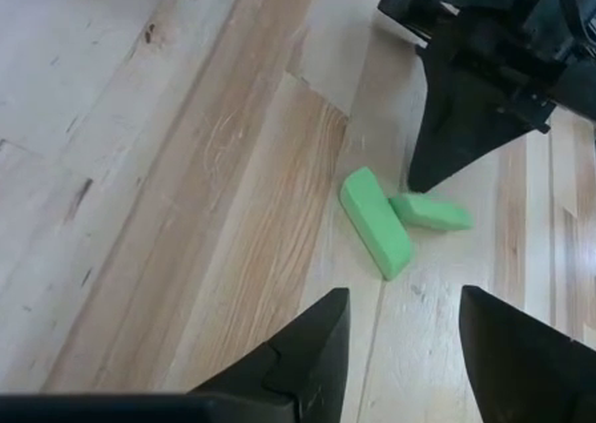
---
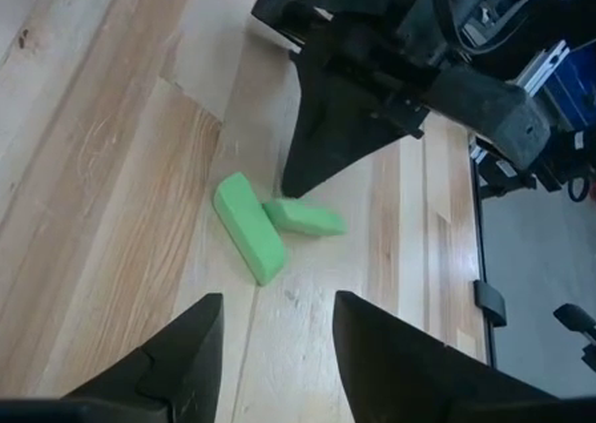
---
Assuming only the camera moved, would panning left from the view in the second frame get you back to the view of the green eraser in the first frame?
Yes.

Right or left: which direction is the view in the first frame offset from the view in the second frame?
Left.

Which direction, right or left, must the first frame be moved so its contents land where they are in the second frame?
Left.

